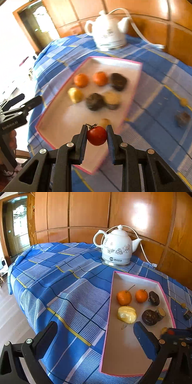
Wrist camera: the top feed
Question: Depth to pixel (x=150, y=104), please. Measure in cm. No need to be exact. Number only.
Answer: 19

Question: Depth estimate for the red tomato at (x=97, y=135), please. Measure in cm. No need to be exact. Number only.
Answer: 10

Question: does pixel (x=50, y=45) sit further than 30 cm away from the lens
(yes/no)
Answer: yes

